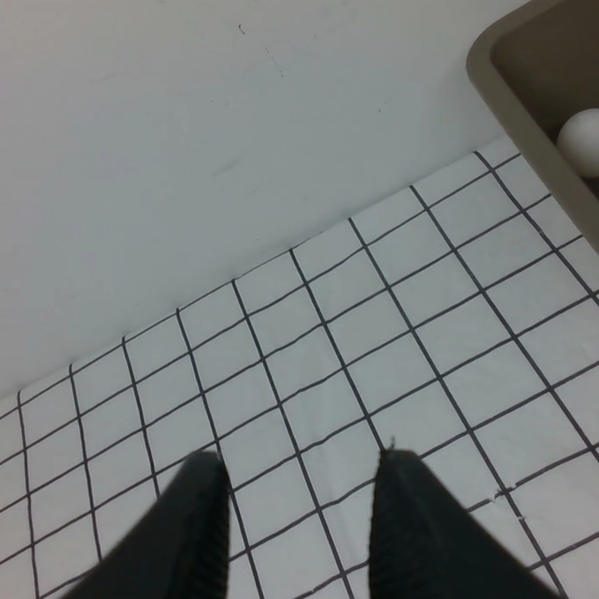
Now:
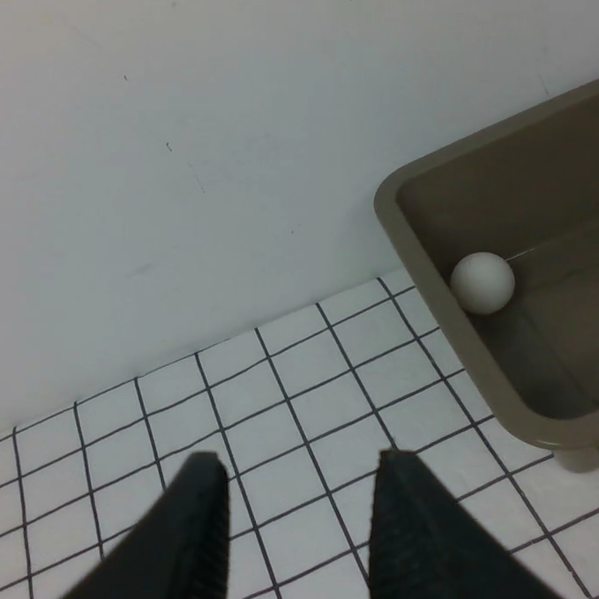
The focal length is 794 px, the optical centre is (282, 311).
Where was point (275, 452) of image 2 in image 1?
[380, 341]
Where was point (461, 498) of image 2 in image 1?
[582, 371]
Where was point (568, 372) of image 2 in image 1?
out of view
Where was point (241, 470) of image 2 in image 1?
[347, 362]
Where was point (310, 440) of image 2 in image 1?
[415, 326]
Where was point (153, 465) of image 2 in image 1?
[259, 363]
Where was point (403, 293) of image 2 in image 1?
[505, 164]
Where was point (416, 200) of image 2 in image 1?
[513, 59]
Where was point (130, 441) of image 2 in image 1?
[234, 342]
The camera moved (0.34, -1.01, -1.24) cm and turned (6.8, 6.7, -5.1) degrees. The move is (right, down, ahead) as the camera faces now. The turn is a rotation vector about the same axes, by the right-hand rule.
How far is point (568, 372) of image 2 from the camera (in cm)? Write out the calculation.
In image 1: out of view, so can't triangulate
Depth by eye: about 48.0 cm
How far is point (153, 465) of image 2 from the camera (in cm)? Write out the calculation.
In image 1: (259, 363)
Lens distortion: small
With the camera's turn undone = (259, 363) rotated by (-6.8, -6.7, 5.1) degrees = (155, 453)
Parallax in y = 453 - 465 = -12 px
Pixels from centre = 453 - 311 = 142 px
Depth = (focal length * move down - pixels from centre * move ahead) / parallax = (794 * (-1.01) - 142 * (-1.24)) / (-12) = (-801.94 - (-176.08)) / (-12) = -625.86 / (-12) = 52.2 cm
